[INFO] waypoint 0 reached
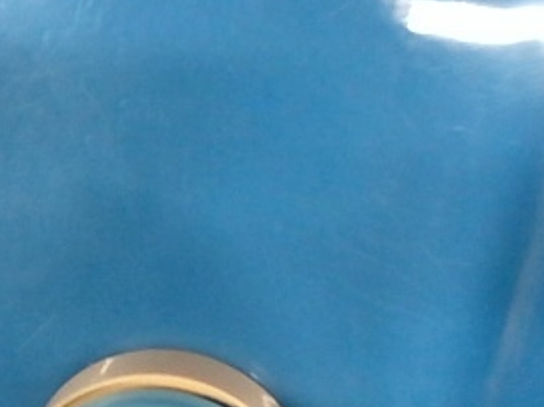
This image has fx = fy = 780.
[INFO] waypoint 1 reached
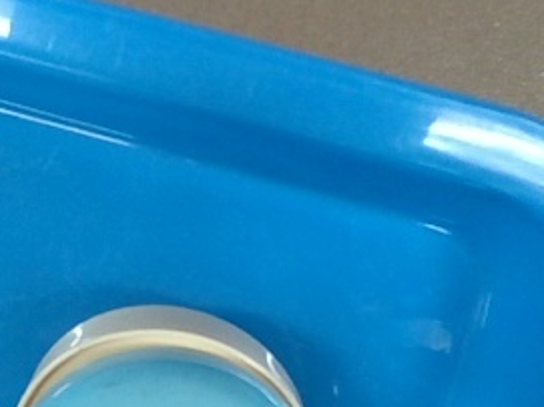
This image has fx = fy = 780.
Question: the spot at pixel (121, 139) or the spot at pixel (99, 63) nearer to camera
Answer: the spot at pixel (99, 63)

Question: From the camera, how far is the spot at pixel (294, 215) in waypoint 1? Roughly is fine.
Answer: 16 cm

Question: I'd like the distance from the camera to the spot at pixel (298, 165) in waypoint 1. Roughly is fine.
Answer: 15 cm

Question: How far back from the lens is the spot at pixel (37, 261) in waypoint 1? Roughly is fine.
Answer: 17 cm

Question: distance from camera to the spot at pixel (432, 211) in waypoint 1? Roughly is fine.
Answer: 16 cm

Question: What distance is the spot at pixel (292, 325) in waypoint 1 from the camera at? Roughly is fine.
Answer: 16 cm

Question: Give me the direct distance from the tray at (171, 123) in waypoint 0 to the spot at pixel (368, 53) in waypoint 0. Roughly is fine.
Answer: 4 cm

